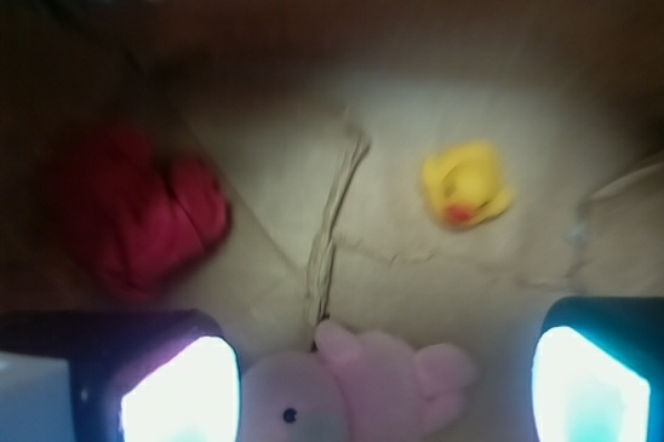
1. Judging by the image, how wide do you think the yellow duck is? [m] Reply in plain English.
To fit around the yellow duck, the fingers should spread 0.032 m.
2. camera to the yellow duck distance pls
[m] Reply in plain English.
The distance between the lens and the yellow duck is 0.146 m.
